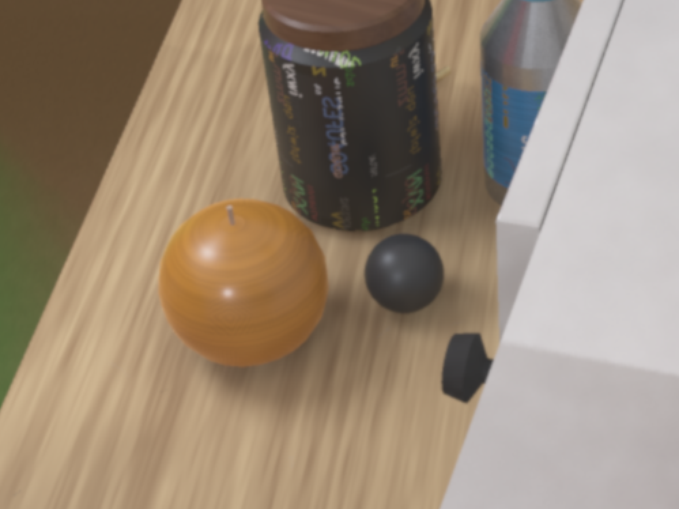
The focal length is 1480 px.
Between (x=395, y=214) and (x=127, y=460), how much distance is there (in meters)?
0.20

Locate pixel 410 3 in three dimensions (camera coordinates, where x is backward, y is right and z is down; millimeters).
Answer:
(-713, 34, -121)

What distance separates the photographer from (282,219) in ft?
2.29

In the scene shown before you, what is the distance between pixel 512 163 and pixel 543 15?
0.09 metres

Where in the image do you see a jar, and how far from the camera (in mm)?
(351, 83), 718 mm

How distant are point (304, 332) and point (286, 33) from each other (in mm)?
145

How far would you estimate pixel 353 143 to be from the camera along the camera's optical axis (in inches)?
29.26

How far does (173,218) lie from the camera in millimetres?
814

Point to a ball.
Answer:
(404,272)

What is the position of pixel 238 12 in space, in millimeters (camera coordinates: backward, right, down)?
(-959, -65, -157)

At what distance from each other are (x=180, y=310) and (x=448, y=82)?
27.1 cm

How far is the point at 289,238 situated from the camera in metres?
0.69

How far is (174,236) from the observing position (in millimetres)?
705

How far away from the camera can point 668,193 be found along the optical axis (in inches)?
18.65

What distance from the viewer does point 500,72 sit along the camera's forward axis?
0.74m

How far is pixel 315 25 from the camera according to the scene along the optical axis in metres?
0.70
